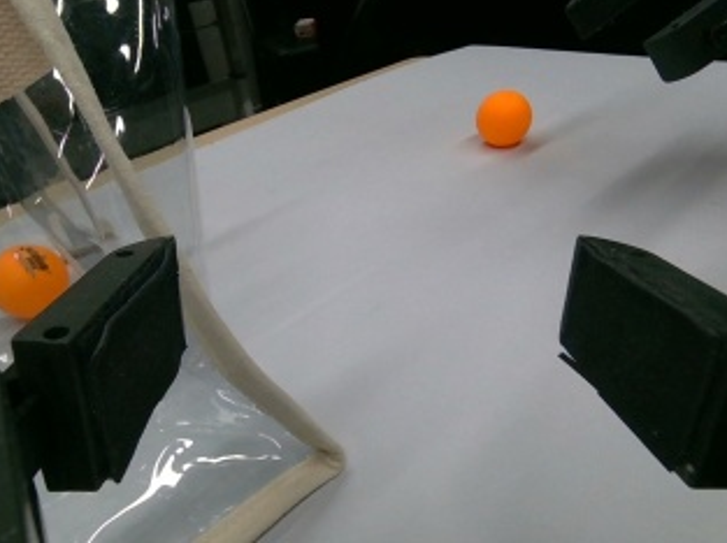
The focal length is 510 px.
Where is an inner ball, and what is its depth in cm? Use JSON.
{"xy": [29, 279], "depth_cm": 25.7}
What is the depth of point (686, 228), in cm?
27.3
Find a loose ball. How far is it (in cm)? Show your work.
Position in the image: (502, 117)
Edges: (505, 89), (505, 147)
Apparent size = 147 - 89 = 58 px
Actual size ~ 4.2 cm
Distance = focal length * actual size / apparent size = 510 * 4.2 / 58 = 36.9 cm
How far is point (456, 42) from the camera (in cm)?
80.0
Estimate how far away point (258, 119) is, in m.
0.583
